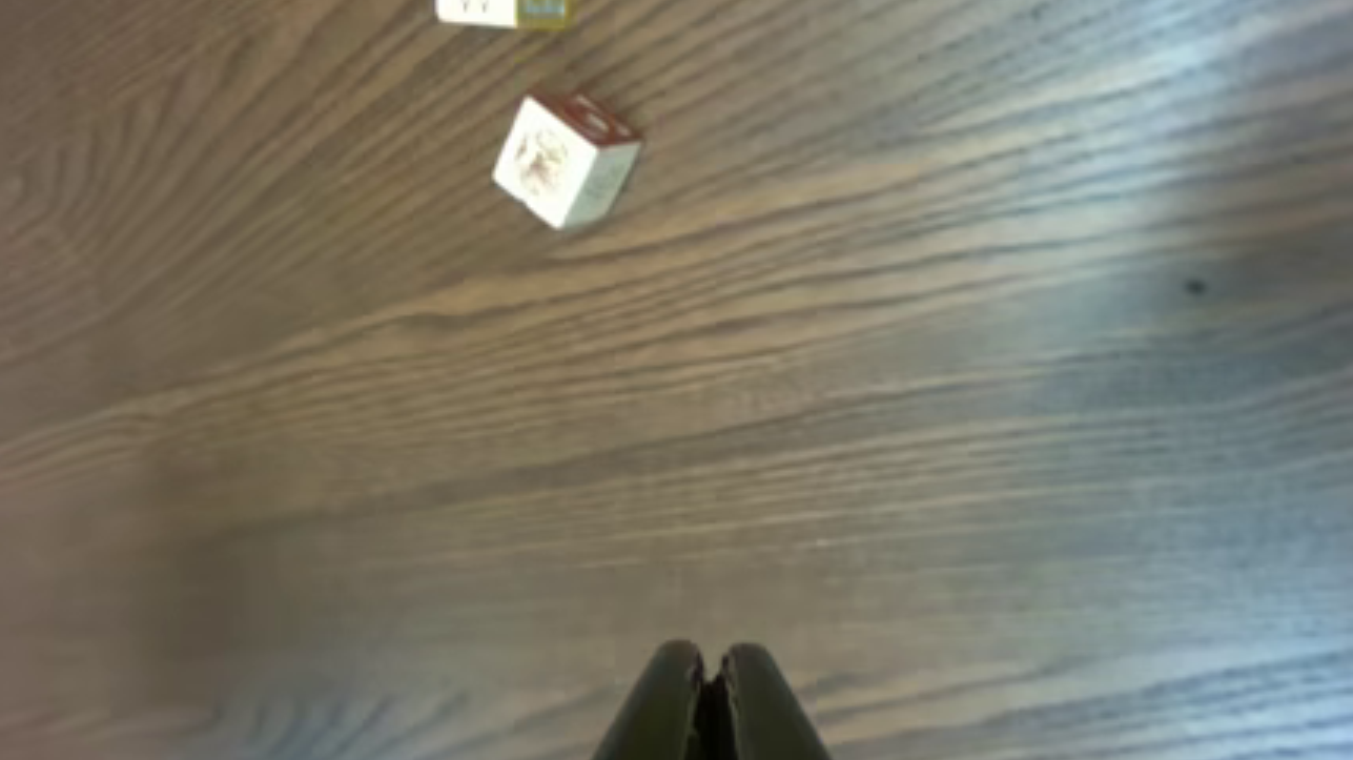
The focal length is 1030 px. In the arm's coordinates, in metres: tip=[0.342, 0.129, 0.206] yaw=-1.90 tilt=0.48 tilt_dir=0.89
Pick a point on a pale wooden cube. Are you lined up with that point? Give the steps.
Pale wooden cube: at (572, 143)
Spot straight below the gripper: (1054, 265)
Offset right in the picture ≈ -0.137 m
Offset up in the picture ≈ 0.028 m
Picture right, in the arm's axes = (cos(yaw), sin(yaw)) = (cos(-1.90), sin(-1.90)) = (-0.323, -0.946)
Picture up, in the arm's axes = (-sin(yaw), cos(yaw)) = (0.946, -0.323)
Move = offset right * picture right + offset up * picture up = -0.137 * (-0.323, -0.946) + 0.028 * (0.946, -0.323) = (0.071, 0.121) m
Goal = tip + move = (0.342, 0.129) + (0.071, 0.121) = (0.413, 0.250) m
Length of the move = sqrt(0.071^2 + 0.121^2) = 0.140 m
Lined up (within 0.02 m)? 0.140 >= 0.02, so no
